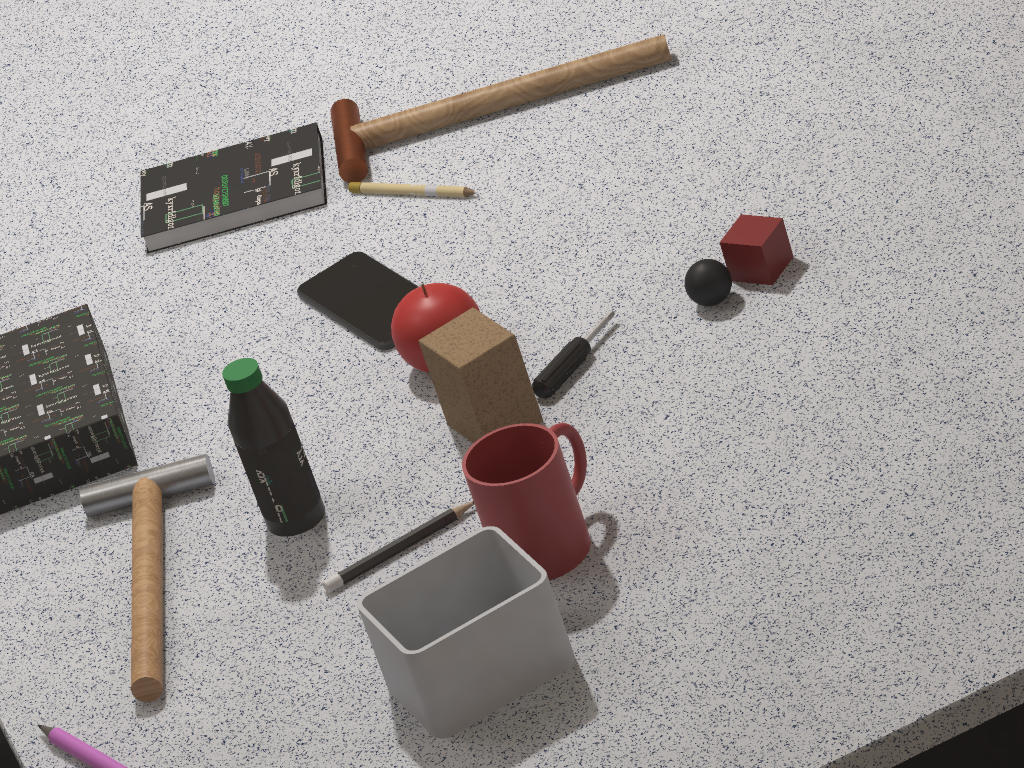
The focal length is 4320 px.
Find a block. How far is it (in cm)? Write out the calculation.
Position in the image: (756, 249)
Endpoints: (721, 246), (792, 252)
Size in the image = √((792 − 721)² + (252 − 246)²) = 71 px
Physical size ≈ 6.4 cm
Distance from the camera = focal length × physical size / size in the image = 4320 × 6.4 / 71 = 389.4 cm
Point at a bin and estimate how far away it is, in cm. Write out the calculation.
Position in the image: (466, 631)
Endpoints: (427, 559), (507, 703)
Size in the image = √((507 − 427)² + (703 − 559)²) = 165 px
Physical size ≈ 12.9 cm
Distance from the camera = focal length × physical size / size in the image = 4320 × 12.9 / 165 = 337.7 cm
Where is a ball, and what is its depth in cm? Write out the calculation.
Position in the image: (708, 282)
Endpoints: (685, 282), (731, 282)
Size in the image = 731 − 685 = 46 px
Physical size ≈ 3.8 cm
Distance from the camera = focal length × physical size / size in the image = 4320 × 3.8 / 46 = 356.9 cm
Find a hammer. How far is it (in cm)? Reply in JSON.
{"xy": [147, 553], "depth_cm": 351.0}
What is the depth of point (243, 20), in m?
4.245
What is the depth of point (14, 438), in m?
3.645
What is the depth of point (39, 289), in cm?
393.9
